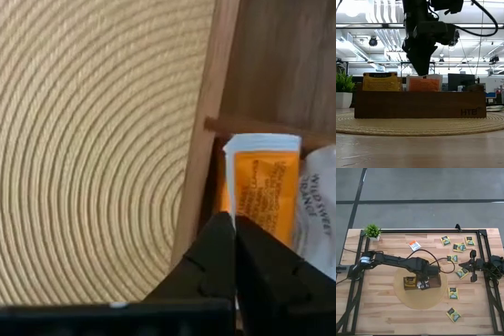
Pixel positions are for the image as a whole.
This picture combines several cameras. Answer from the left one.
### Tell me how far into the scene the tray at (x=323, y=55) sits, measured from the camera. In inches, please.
6.3 in

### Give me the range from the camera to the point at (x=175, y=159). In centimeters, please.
18.3 cm

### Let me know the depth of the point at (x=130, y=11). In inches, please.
6.7 in

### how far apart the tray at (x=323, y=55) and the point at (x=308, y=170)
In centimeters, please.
6.4 cm

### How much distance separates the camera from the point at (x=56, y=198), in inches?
7.7 in

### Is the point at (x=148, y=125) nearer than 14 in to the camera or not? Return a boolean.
true

